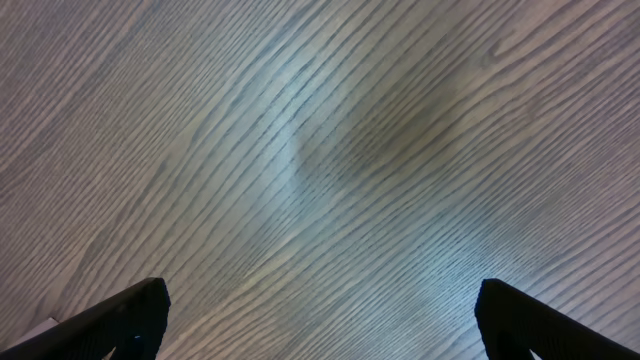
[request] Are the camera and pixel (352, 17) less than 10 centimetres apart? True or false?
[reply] false
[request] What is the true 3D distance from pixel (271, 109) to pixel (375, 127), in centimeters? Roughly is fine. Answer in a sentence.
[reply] distance from pixel (271, 109) to pixel (375, 127) is roughly 8 centimetres
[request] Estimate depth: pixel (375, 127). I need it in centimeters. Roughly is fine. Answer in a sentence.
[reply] From the lens, pixel (375, 127) is about 25 centimetres away.
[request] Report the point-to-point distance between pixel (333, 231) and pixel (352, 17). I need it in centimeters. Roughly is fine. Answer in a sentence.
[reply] Between pixel (333, 231) and pixel (352, 17), the distance is 17 centimetres.
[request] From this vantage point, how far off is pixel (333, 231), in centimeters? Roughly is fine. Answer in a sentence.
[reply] The estimated depth of pixel (333, 231) from the camera is 28 centimetres.
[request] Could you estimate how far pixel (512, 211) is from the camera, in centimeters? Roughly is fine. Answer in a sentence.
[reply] The scene depth at pixel (512, 211) is 26 centimetres.
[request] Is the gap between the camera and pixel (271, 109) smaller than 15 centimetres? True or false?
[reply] false
